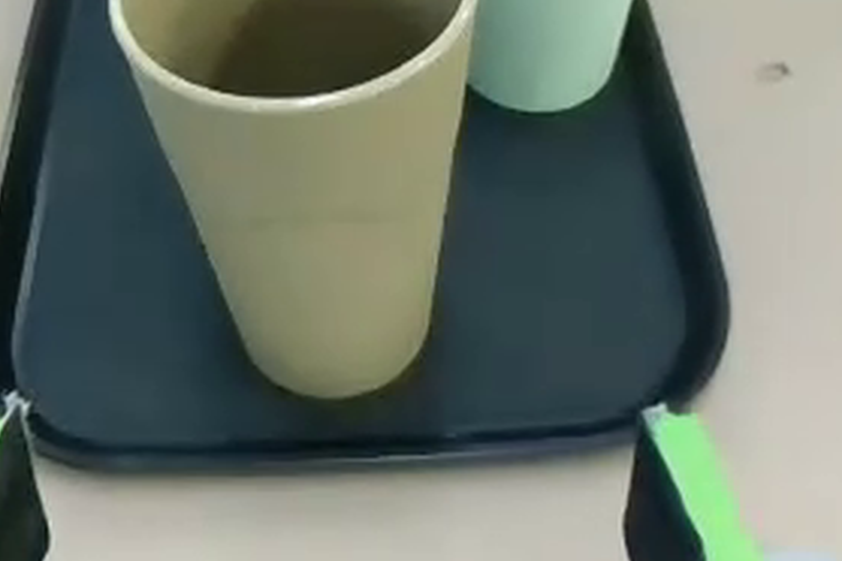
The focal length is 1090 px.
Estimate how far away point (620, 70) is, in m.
0.430
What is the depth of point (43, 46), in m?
0.457
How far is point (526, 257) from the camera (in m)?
0.379
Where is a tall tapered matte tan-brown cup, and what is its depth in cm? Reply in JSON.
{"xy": [294, 1], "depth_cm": 30.5}
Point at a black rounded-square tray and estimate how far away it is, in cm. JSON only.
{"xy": [583, 288], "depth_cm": 36.8}
